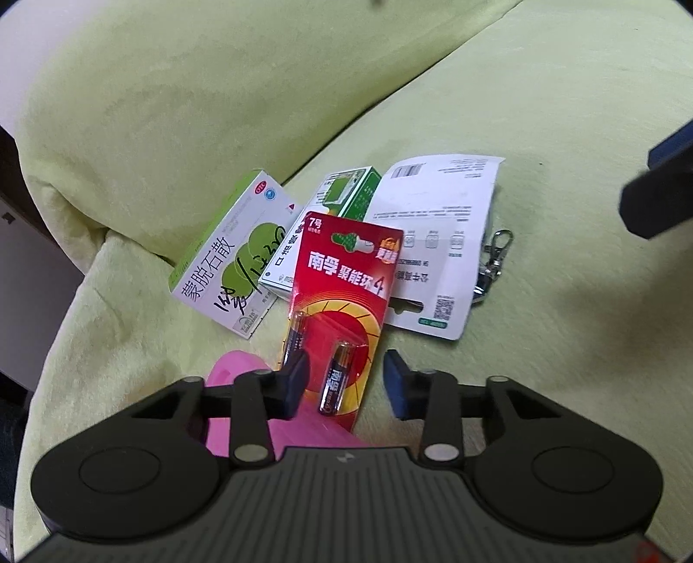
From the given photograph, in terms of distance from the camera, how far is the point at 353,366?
0.155 m

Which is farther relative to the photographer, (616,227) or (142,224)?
(142,224)

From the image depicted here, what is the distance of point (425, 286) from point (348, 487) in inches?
4.66

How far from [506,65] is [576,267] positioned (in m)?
0.257

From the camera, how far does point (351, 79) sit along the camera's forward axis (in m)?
0.351

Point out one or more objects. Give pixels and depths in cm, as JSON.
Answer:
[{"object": "pink case", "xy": [239, 360], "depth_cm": 22.2}, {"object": "key clip", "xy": [493, 255], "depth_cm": 15.6}, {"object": "white card", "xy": [438, 242], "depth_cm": 15.4}, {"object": "red battery pack", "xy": [347, 277], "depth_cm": 16.9}]

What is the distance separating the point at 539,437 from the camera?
0.059 meters

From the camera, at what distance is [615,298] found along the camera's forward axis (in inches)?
4.16

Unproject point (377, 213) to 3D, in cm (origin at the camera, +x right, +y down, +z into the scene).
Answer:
(1.7, -4.1, 19.2)

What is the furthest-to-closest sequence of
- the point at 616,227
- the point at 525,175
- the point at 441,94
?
the point at 441,94, the point at 525,175, the point at 616,227

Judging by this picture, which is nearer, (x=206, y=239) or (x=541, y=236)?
(x=541, y=236)

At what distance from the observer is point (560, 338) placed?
0.380 ft

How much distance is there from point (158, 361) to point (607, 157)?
472 millimetres

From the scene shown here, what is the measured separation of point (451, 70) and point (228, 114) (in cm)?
27.5

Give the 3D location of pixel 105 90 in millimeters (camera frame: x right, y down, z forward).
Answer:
(-312, -246, 270)

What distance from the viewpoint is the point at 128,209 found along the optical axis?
1.241ft

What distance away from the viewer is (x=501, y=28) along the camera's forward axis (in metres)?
0.309

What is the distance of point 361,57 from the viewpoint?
336 millimetres
